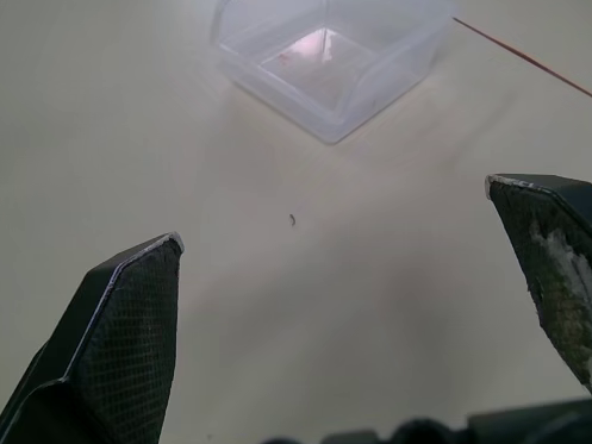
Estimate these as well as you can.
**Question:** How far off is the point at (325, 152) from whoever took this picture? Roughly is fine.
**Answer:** 22 cm

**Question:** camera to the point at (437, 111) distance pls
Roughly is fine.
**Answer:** 24 cm

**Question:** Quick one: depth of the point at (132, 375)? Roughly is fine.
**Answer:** 7 cm

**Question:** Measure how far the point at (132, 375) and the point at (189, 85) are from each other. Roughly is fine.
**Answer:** 19 cm

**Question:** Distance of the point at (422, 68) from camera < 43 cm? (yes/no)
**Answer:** Yes

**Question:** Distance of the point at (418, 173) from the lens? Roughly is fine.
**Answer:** 21 cm

